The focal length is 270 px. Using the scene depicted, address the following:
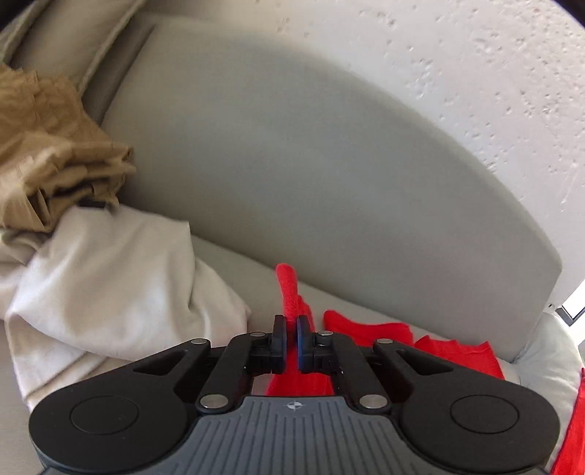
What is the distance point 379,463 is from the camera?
0.039m

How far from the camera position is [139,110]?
286 mm

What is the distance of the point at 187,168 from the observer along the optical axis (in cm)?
31.2

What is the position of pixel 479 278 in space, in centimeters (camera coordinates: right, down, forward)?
(29.7, 3.5, 36.6)

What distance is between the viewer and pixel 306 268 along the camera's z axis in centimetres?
34.9

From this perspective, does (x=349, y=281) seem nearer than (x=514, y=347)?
Yes

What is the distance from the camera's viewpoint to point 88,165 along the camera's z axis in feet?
0.563

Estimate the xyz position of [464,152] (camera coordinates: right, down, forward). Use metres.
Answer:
(0.250, -0.155, 0.325)

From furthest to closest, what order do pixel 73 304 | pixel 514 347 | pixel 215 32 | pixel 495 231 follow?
1. pixel 514 347
2. pixel 495 231
3. pixel 215 32
4. pixel 73 304

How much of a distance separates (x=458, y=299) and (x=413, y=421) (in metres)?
0.398

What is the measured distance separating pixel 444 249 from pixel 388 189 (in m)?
0.124

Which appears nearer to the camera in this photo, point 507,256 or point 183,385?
point 183,385

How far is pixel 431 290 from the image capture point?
36.6 centimetres

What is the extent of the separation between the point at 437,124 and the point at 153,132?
45.0 centimetres

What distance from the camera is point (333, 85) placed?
0.291m

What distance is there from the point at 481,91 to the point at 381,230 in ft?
1.113

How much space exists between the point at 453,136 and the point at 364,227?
0.271 metres

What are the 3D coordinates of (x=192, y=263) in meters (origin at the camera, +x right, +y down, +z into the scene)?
(-0.081, 0.005, 0.201)

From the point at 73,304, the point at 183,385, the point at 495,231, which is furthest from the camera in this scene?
the point at 495,231

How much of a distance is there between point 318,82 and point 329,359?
12.71 inches

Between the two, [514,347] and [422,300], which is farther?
[514,347]

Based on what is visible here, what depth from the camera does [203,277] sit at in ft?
0.672

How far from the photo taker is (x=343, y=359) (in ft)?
0.272
